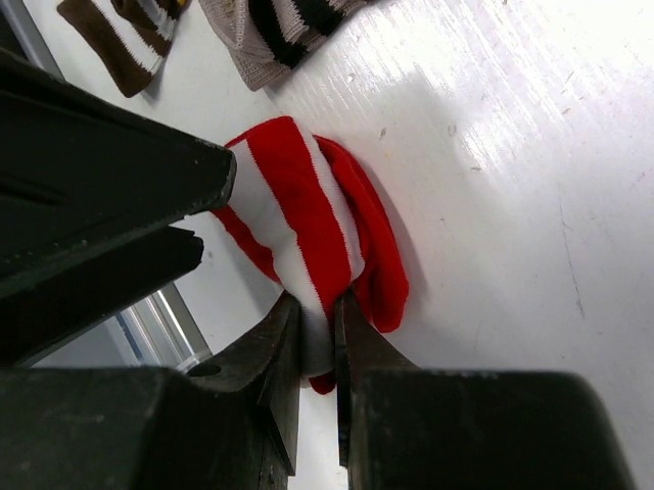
### Which is at a greater distance from the camera, the spot at column 564, row 282 or the spot at column 8, row 151?
[A] the spot at column 8, row 151
[B] the spot at column 564, row 282
B

### how far the spot at column 5, row 308 from the spot at column 564, row 282
[A] 0.171 metres
[B] 0.038 metres
[C] 0.081 metres
[D] 0.363 metres
A

### Camera distance of the spot at column 182, row 258?
[A] 0.037 metres
[B] 0.151 metres
[C] 0.074 metres
[D] 0.018 metres
B

### distance camera the spot at column 407, row 309
[A] 0.292 metres
[B] 0.151 metres
B

